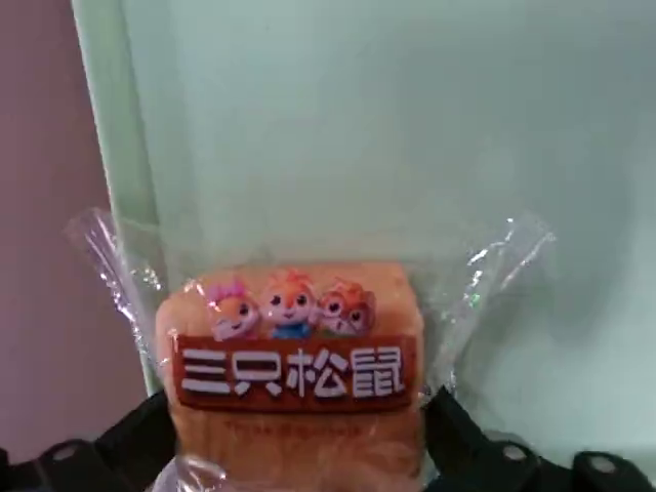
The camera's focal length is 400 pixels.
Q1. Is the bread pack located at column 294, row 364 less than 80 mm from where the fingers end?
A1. yes

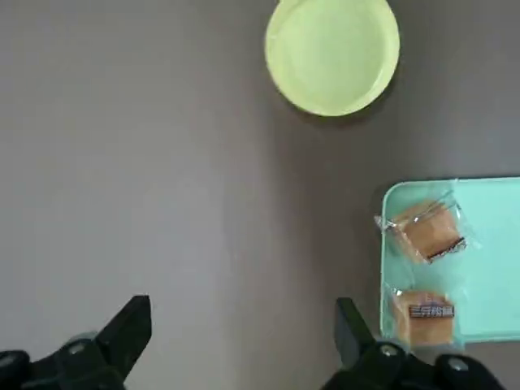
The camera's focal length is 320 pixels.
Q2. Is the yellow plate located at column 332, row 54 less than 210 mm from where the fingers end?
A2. no

